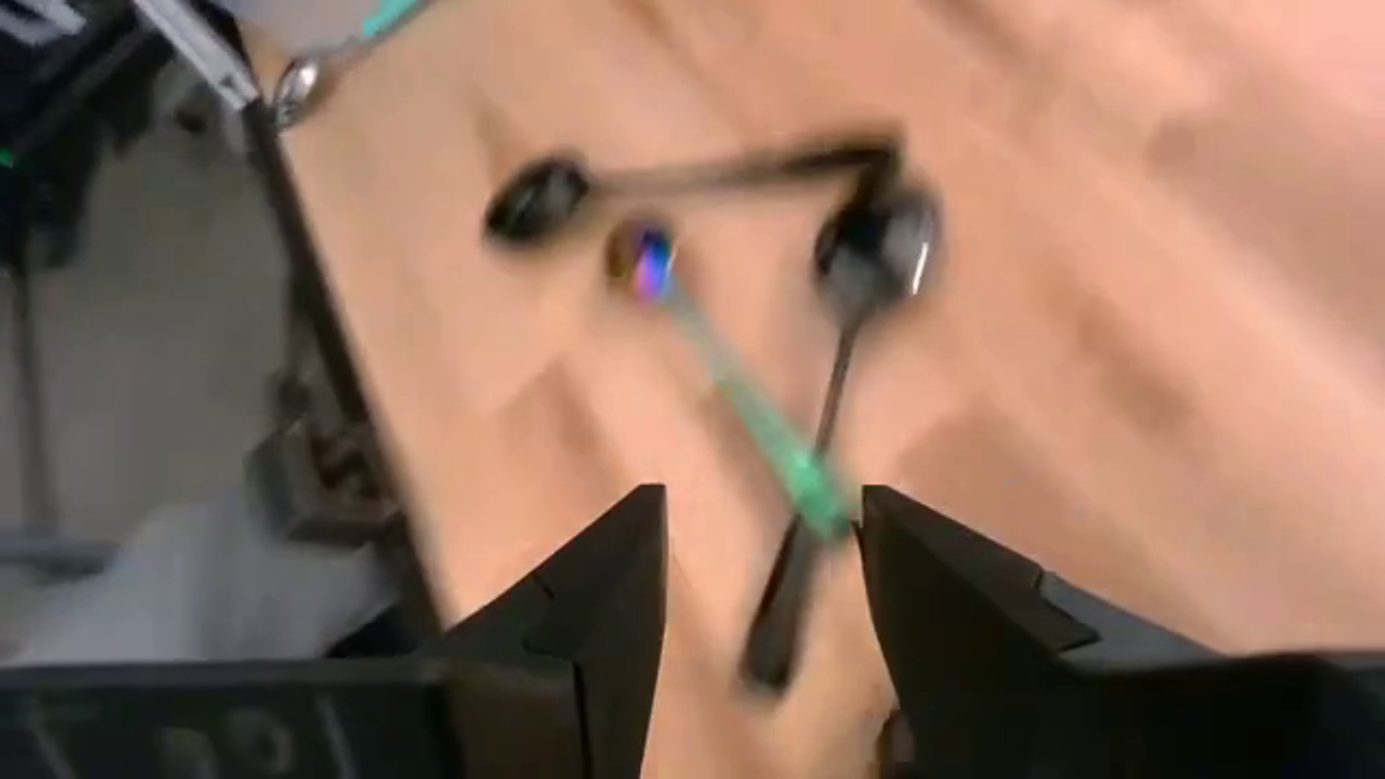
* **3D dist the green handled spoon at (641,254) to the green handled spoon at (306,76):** 30.4 centimeters
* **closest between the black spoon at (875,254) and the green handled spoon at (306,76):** the black spoon
